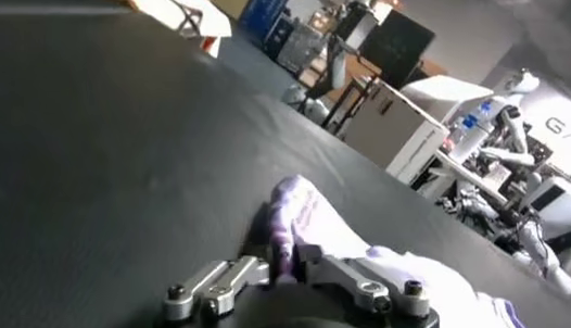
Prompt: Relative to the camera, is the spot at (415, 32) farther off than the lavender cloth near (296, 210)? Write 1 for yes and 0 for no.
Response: 1

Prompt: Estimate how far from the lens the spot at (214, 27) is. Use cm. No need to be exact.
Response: ~92 cm.

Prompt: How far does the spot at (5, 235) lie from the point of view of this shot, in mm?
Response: ~146 mm.

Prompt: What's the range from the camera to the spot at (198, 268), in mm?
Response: ~197 mm.

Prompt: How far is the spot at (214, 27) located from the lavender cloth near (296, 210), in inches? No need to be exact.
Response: ~31 in.

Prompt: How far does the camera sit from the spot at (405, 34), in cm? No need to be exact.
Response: ~209 cm.

